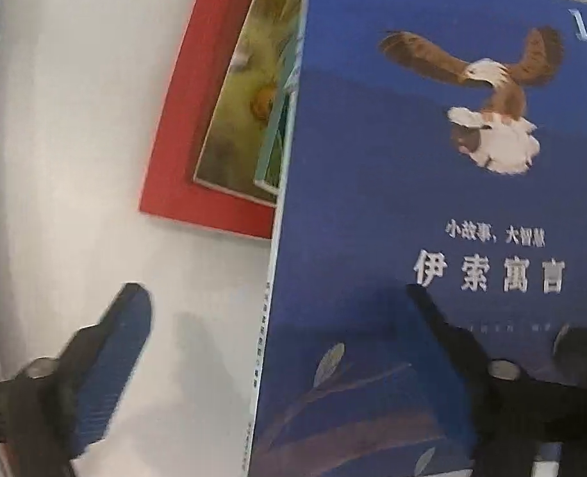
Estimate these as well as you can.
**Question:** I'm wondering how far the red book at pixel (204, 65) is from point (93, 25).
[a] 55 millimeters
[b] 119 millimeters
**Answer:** [a]

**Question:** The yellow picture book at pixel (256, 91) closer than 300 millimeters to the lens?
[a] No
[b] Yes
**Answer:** [b]

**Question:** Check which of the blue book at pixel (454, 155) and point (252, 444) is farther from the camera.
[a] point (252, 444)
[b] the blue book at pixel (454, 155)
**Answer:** [b]

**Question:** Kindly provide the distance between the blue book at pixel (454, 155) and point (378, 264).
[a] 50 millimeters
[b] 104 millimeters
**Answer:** [a]

